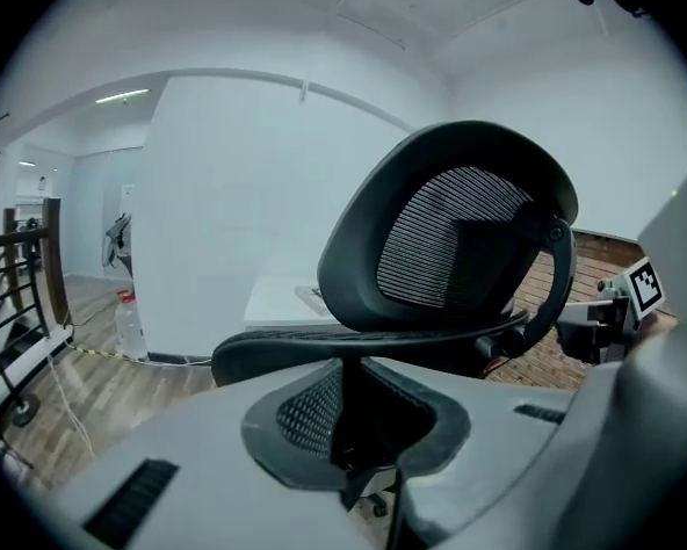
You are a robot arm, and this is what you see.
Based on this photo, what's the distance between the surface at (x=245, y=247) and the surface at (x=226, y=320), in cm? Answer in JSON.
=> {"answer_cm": 55.7}
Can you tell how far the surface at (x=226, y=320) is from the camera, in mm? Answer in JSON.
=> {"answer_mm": 1127}
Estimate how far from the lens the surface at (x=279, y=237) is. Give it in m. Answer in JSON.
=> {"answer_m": 1.128}
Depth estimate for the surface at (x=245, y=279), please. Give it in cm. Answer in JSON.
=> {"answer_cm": 111.2}
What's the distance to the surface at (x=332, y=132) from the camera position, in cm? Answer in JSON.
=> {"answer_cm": 105.1}
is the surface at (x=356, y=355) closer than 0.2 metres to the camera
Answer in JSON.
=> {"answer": true}
